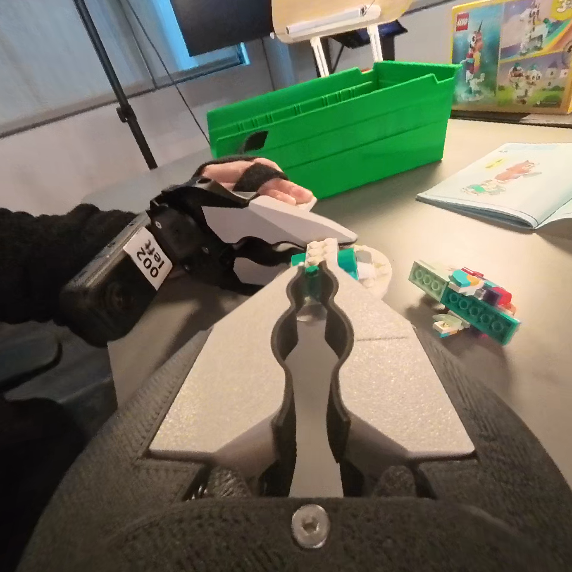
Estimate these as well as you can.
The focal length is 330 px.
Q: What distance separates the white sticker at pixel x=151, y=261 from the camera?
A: 25.9 centimetres
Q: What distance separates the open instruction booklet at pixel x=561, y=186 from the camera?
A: 28.8 centimetres
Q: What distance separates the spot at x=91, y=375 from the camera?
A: 46.1 centimetres
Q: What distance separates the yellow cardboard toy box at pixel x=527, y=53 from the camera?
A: 44.2 centimetres
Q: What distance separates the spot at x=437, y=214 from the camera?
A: 32.5 centimetres
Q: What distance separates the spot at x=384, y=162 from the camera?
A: 40.4 centimetres
